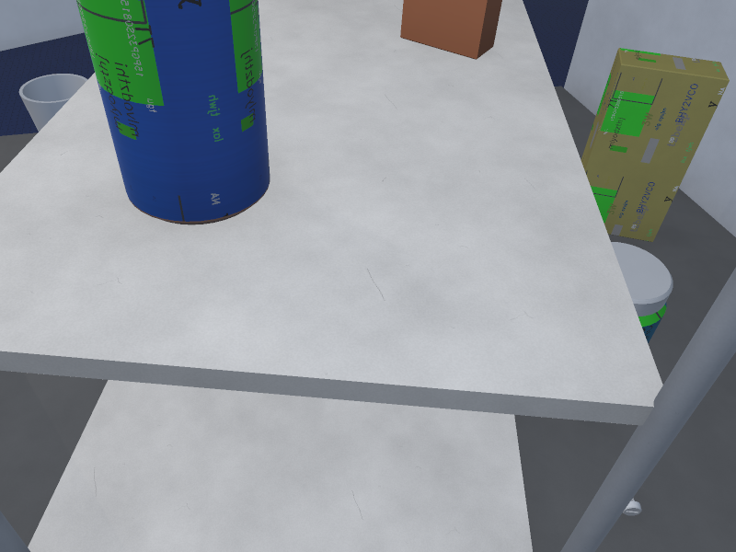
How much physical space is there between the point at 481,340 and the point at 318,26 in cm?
31.6

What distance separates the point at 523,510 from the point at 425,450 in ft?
0.232

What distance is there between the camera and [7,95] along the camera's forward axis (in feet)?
6.586

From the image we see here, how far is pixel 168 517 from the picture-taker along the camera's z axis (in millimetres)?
360

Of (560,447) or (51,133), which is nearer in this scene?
(51,133)

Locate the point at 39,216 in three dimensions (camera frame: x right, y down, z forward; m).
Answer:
(-0.145, -0.026, 0.268)

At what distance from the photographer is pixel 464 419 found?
42.2 centimetres

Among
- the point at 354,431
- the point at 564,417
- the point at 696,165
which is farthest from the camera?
the point at 696,165

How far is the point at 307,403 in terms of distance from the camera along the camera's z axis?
0.425 m

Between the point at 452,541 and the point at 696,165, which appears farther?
the point at 696,165

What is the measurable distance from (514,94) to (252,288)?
0.759 feet

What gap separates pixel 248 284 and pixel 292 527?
18.6cm

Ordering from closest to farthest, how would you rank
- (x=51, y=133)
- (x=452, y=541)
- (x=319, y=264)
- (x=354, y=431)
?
(x=319, y=264) < (x=51, y=133) < (x=452, y=541) < (x=354, y=431)

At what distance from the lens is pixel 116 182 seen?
29.0 centimetres

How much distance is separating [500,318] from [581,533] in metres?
0.110

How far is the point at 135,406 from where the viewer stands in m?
0.416

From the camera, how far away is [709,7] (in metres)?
0.618

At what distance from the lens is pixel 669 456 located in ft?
1.383

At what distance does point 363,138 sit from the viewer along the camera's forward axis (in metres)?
0.333

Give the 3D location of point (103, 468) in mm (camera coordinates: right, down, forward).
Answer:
(-166, 121, 381)

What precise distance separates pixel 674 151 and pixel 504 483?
1.109 feet

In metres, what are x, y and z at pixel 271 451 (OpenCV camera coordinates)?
(-0.063, 0.114, 0.396)
